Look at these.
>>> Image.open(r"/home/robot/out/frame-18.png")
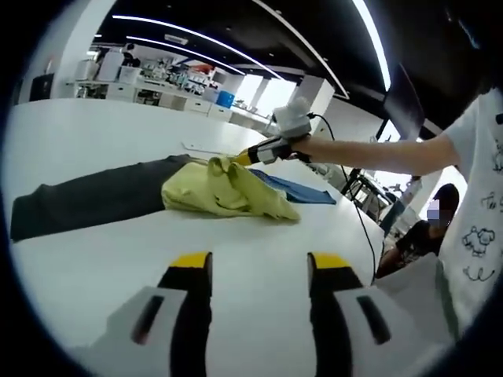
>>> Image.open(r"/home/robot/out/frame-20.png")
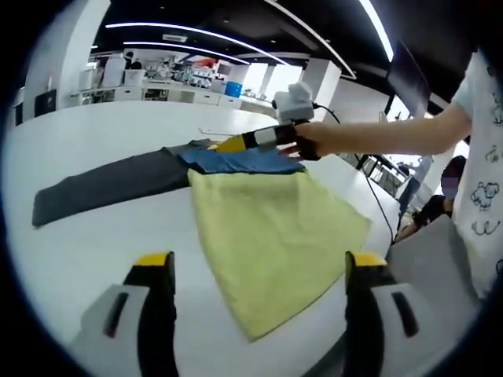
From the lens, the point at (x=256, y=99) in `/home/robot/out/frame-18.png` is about 5598 mm away.
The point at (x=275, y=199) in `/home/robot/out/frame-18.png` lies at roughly 351 mm from the camera.
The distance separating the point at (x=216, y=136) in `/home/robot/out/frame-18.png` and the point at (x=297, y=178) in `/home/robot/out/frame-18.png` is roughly 401 mm.
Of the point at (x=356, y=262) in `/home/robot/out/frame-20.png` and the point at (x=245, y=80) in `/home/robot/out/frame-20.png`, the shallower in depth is the point at (x=356, y=262) in `/home/robot/out/frame-20.png`.
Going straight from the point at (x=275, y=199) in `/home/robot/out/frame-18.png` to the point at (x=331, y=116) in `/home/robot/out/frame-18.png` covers 5388 mm.
